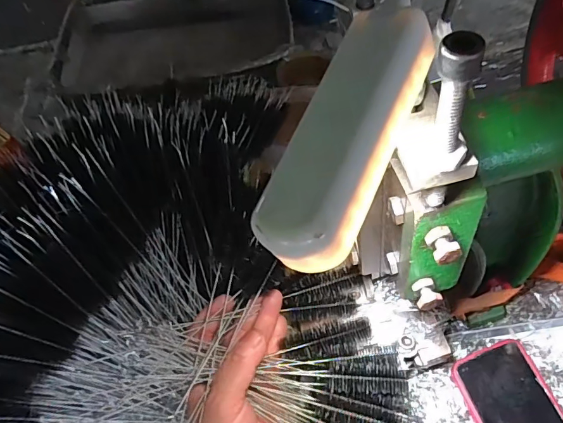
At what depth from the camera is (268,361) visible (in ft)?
1.067

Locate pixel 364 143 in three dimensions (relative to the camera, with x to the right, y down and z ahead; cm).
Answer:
(2.3, -1.8, 11.5)

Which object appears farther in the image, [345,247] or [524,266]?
[524,266]

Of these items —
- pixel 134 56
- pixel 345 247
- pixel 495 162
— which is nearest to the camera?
pixel 345 247

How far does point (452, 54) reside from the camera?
0.462ft

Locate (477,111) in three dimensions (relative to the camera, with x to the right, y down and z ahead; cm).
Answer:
(11.8, -5.8, 25.2)

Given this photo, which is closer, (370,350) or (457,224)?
(457,224)

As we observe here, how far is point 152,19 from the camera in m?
0.873

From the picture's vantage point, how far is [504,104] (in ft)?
0.826

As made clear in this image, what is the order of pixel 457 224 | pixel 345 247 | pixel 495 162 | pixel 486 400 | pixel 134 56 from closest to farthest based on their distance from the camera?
pixel 345 247
pixel 457 224
pixel 495 162
pixel 486 400
pixel 134 56

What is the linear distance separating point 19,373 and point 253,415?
0.205 meters

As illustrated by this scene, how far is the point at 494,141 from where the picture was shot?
0.810ft

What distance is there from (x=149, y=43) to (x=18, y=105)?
231 mm

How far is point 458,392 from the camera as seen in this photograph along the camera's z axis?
1.194ft

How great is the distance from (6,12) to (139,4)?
0.315 m

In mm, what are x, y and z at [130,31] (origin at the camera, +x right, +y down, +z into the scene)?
(-262, -318, 881)

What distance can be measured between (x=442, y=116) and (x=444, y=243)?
7.7cm

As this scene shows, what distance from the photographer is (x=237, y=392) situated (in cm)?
28.4

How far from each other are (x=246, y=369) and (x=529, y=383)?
263 millimetres

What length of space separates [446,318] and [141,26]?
770 mm

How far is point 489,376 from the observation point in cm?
36.1

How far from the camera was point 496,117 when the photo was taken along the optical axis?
24.9 cm
